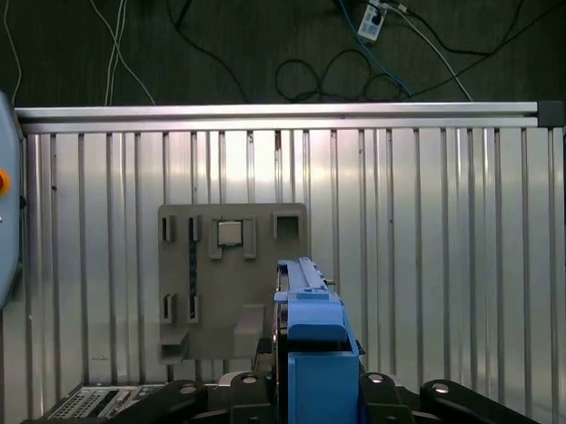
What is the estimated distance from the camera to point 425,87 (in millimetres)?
1379

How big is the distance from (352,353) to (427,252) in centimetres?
44.8

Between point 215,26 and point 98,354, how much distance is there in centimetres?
123.8

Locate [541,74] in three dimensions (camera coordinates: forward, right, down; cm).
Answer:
(139.2, 100.2, -53.3)

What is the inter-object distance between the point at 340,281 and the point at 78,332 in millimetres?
380

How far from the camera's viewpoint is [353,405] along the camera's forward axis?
10.9 cm

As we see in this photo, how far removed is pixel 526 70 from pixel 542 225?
118.1 cm

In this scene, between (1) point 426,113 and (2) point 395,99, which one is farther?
(2) point 395,99

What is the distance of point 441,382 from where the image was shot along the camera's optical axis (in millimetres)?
112

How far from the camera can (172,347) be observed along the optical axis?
1.571ft

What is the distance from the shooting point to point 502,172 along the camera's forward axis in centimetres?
52.4

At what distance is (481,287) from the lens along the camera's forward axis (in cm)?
52.0

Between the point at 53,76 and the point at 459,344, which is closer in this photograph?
the point at 459,344

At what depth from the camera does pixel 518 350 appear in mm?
519

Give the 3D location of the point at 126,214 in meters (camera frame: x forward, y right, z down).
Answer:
(0.511, -0.222, 0.004)

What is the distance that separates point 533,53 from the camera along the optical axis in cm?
139.4

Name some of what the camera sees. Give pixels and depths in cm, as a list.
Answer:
- grey fixture plate [232, 276]: 50.3 cm
- disk [312, 352]: 11.3 cm
- small square chip [232, 232]: 49.7 cm

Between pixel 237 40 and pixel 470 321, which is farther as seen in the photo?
pixel 237 40
